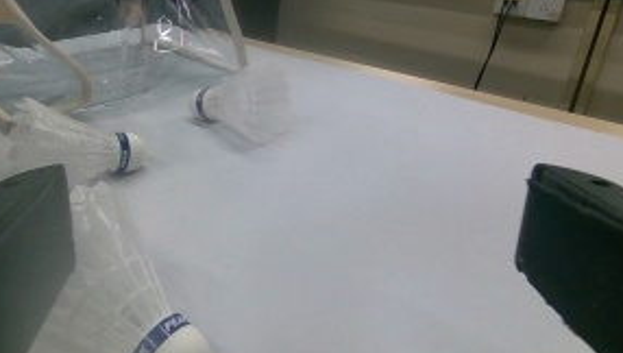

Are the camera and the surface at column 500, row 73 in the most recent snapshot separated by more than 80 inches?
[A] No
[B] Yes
[A]
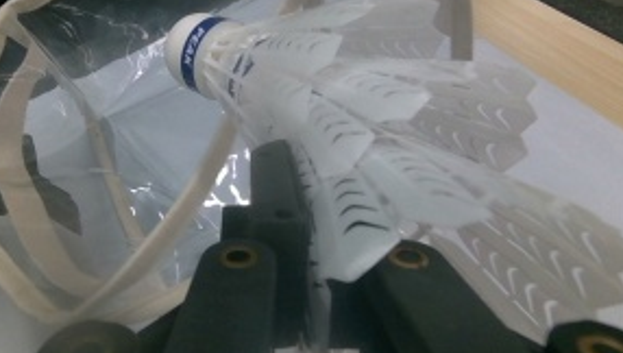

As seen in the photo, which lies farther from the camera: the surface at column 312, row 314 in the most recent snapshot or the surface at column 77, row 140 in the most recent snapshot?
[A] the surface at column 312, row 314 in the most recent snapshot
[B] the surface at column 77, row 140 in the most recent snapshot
[B]
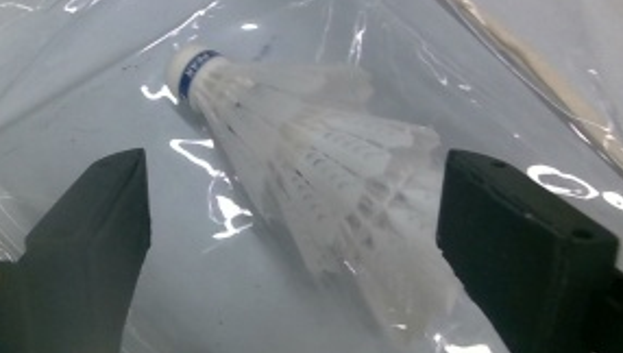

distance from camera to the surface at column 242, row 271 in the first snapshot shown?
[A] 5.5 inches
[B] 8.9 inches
[B]
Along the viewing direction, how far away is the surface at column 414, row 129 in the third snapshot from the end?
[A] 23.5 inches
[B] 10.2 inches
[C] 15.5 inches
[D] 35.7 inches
[C]
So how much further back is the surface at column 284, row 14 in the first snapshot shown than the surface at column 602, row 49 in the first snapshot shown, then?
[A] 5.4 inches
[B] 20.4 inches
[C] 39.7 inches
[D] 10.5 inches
[B]
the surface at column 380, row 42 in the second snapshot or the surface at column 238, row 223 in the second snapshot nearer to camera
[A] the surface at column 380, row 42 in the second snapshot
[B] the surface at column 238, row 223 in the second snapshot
[B]
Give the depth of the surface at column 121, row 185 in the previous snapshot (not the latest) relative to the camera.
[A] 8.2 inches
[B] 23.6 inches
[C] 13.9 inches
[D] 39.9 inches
[C]
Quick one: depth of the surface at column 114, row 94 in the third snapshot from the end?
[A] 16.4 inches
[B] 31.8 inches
[A]
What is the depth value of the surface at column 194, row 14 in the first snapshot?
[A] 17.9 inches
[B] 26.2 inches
[A]
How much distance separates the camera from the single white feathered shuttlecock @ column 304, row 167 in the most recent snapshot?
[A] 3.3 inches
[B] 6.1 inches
[B]
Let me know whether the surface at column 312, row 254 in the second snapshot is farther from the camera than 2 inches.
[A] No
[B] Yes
[B]
